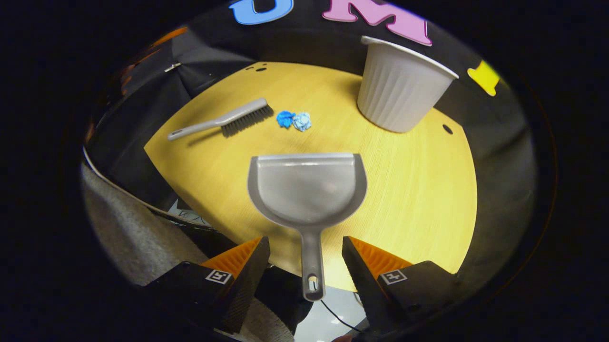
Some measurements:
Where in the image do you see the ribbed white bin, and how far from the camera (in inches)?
(x=399, y=88), 8 inches
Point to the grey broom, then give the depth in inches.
(x=223, y=122), 11 inches
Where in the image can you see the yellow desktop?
(x=418, y=190)
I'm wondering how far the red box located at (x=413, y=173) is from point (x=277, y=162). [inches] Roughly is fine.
I can't tell, because I don't see any red box.
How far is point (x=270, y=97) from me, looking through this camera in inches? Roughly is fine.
Around 16 inches
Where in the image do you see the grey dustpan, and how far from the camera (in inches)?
(x=308, y=190), 10 inches
